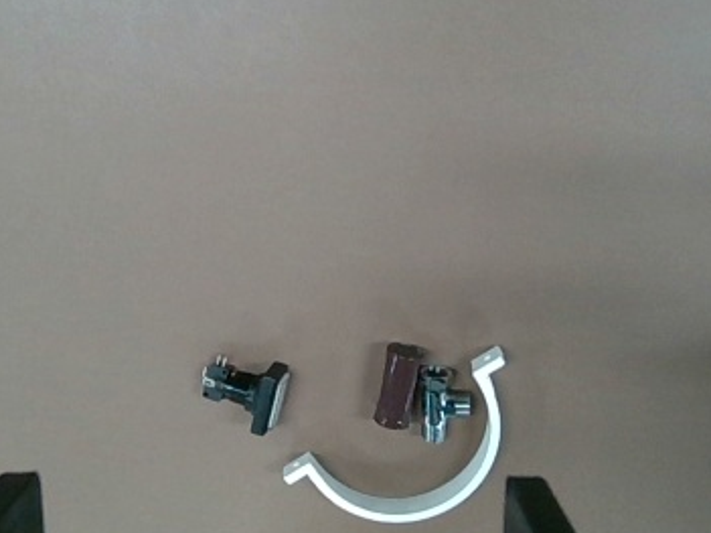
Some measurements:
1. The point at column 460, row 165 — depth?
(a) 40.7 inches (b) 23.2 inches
(b) 23.2 inches
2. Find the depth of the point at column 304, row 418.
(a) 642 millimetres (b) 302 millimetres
(a) 642 millimetres
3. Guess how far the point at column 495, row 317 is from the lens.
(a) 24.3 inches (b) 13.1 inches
(a) 24.3 inches
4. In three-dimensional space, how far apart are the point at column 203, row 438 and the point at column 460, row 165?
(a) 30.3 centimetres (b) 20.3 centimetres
(a) 30.3 centimetres
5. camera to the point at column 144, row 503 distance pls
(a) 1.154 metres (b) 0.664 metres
(b) 0.664 metres
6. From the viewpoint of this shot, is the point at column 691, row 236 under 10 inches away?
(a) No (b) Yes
(a) No
